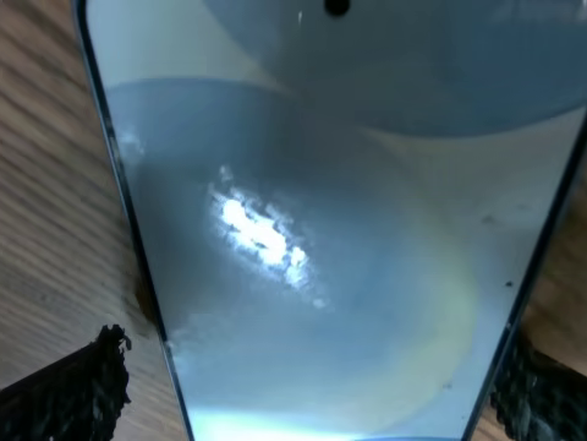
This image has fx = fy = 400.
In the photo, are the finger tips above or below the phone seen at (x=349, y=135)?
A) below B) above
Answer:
A
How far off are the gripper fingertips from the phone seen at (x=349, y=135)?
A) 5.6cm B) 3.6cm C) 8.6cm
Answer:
A
